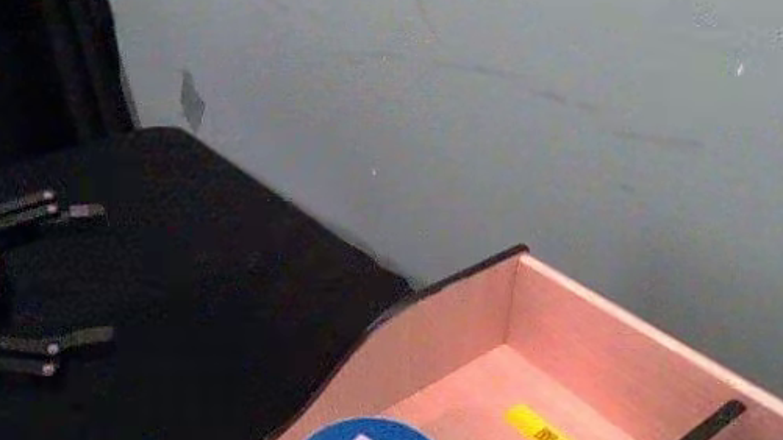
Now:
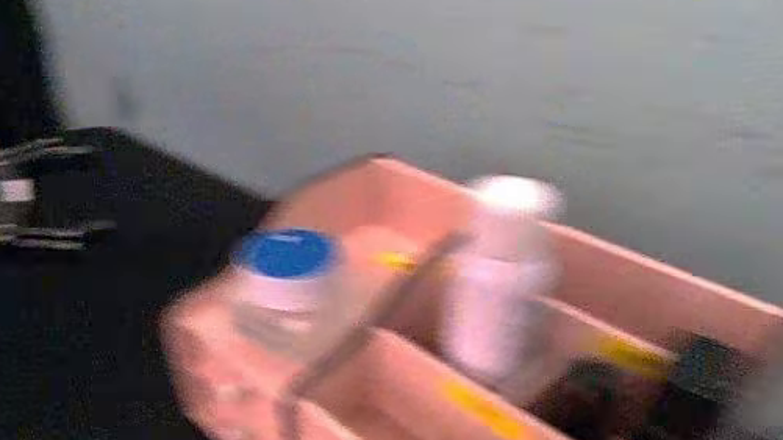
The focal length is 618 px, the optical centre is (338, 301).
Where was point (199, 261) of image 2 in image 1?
[253, 334]
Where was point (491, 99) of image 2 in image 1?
[718, 165]
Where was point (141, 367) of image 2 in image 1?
out of view
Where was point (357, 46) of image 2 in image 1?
[493, 61]
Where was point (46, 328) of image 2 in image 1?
[46, 428]
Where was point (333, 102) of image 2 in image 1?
[448, 135]
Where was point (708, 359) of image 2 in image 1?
out of view
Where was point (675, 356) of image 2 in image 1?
out of view
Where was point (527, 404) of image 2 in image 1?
out of view
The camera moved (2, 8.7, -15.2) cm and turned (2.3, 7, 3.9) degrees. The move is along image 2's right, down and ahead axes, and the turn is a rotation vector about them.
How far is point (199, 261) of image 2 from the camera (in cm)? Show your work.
In image 1: (253, 334)
Lens distortion: small
Without the rotation = (253, 334) rotated by (-2.3, -7, -3.9) degrees = (177, 369)
Parallax in y = 369 − 261 = 108 px
Pixels from centre = 369 − 301 = 68 px
Depth = (focal length × move down − pixels from centre × move ahead) / parallax = (618 × 8.7 − 68 × (-15.2)) / 108 = (5376.6 − (-1033.6)) / 108 = 6410.2 / 108 = 59.4 cm
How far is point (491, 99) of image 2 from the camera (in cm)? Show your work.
In image 1: (718, 165)
Lens distortion: small
Without the rotation = (718, 165) rotated by (-2.3, -7, -3.9) degrees = (610, 177)
Parallax in x = 610 − 491 = 119 px
Pixels from centre = 610 − 338 = 272 px
Depth = (focal length × move right − pixels from centre × move ahead) / parallax = (618 × 2 − 272 × (-15.2)) / 119 = (1236 − (-4134.4)) / 119 = 5370.4 / 119 = 45.1 cm
